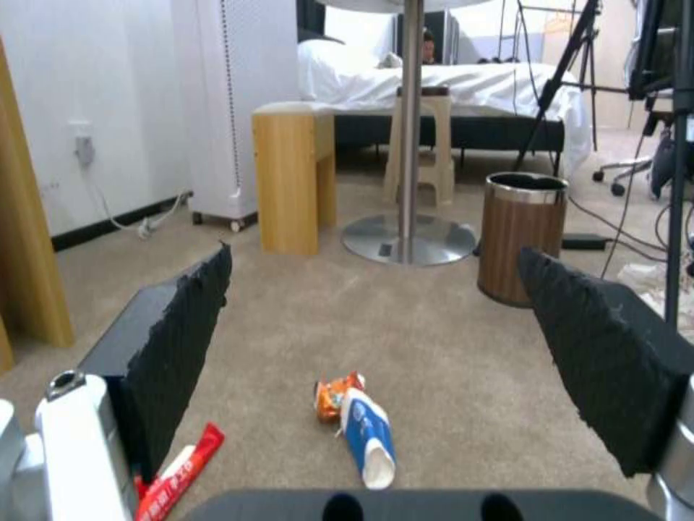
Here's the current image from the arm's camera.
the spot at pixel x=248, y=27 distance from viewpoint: 121.0 cm
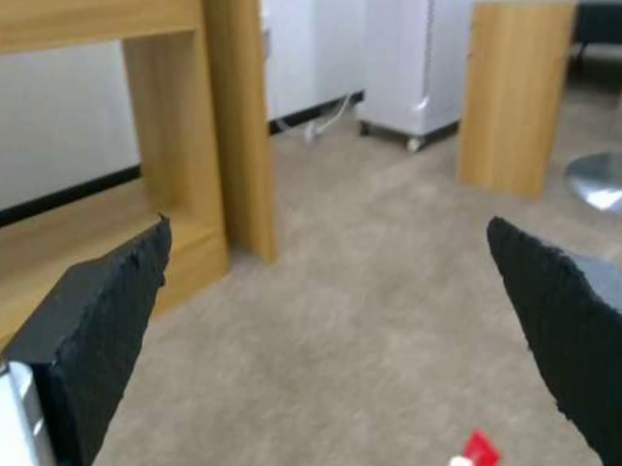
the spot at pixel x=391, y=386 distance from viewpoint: 58.6 cm
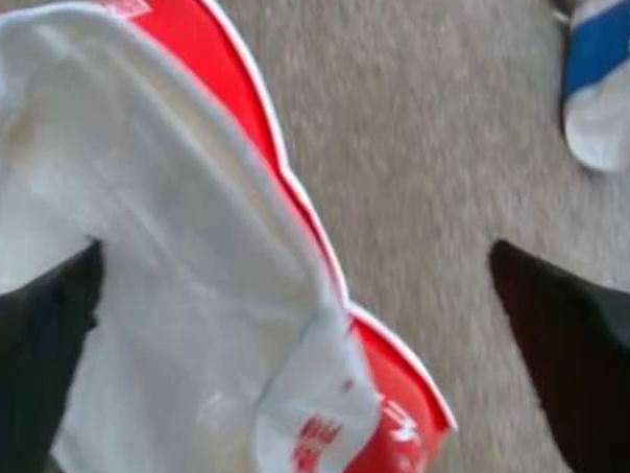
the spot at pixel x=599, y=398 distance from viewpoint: 9.7 cm
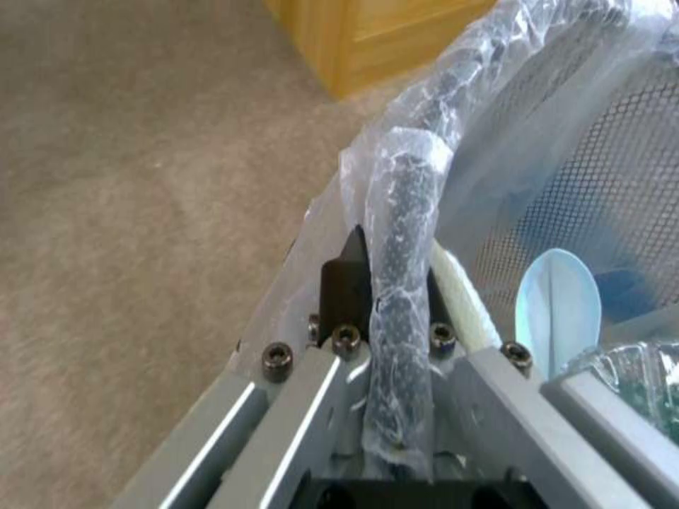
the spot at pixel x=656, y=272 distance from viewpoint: 18.2 cm
